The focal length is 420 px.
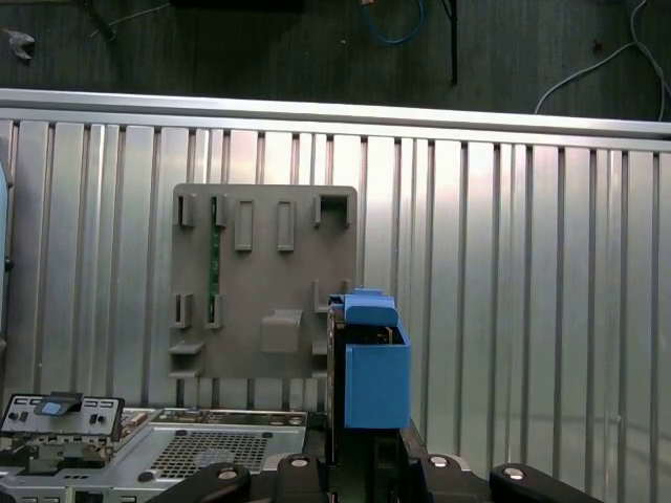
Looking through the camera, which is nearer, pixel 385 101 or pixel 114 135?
pixel 114 135

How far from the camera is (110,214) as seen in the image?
466mm

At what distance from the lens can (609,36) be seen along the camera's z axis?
1385 mm

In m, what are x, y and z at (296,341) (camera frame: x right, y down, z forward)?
(-0.032, 0.067, 0.331)

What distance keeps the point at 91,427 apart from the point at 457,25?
1.495m

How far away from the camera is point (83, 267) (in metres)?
0.464

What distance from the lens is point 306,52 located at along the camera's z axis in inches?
52.45

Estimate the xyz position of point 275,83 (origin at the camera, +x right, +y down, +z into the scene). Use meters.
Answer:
(-0.194, -0.556, 1.323)

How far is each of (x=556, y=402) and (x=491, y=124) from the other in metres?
0.338

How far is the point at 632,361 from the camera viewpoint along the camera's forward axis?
1.604ft

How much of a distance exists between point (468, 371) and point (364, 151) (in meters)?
0.285

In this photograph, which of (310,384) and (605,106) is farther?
(605,106)

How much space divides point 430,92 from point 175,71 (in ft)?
2.697

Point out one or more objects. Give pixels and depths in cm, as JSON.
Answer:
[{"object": "disk", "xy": [369, 367], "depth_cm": 11.8}, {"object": "fixture plate", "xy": [261, 283], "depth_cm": 46.3}]

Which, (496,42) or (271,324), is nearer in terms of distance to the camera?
(271,324)

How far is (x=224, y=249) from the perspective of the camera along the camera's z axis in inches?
18.21

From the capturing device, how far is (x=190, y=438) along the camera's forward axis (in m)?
0.379

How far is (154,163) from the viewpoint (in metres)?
0.473
